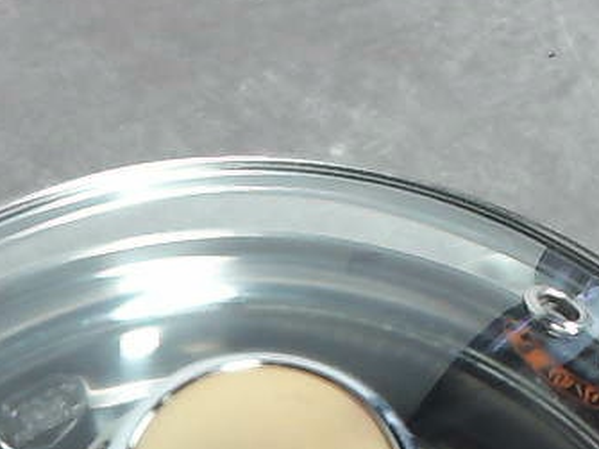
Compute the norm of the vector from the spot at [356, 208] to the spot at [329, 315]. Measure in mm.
25 mm.
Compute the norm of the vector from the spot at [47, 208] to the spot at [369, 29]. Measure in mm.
444 mm.
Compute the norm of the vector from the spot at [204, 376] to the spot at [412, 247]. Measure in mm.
75 mm.
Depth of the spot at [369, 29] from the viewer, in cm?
58.4 cm.
